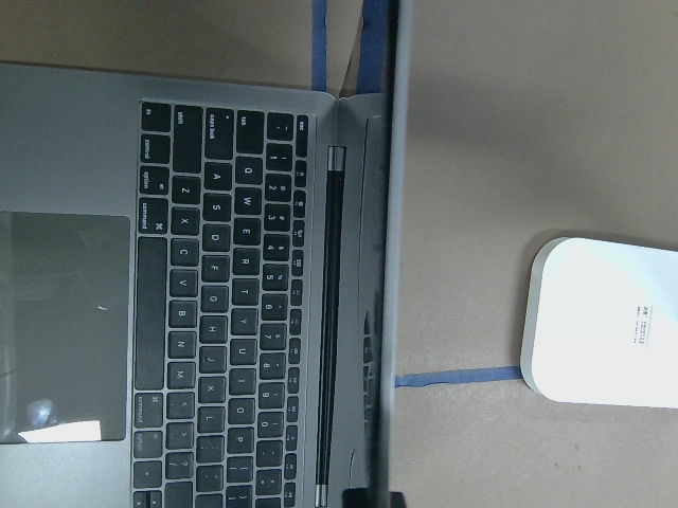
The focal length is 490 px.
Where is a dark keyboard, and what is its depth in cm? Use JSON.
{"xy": [222, 246], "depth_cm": 31.2}
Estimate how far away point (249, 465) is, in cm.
32.2
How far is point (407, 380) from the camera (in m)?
0.348
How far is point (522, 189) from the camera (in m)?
0.363
